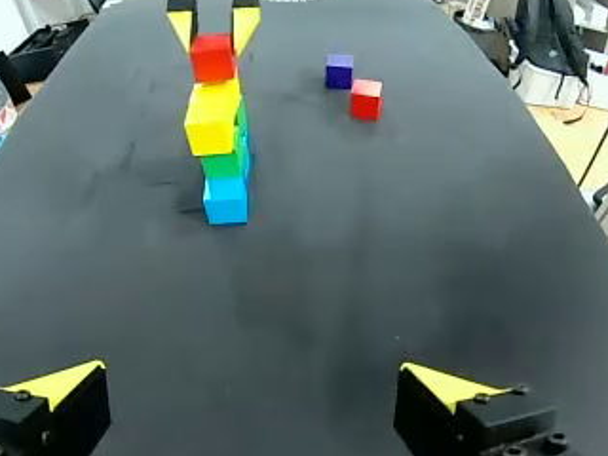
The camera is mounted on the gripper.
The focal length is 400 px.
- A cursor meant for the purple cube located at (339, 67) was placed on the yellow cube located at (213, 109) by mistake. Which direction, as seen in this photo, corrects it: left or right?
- right
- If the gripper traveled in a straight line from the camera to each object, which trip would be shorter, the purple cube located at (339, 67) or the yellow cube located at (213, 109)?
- the yellow cube
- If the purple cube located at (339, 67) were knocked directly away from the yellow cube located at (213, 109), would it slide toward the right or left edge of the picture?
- right
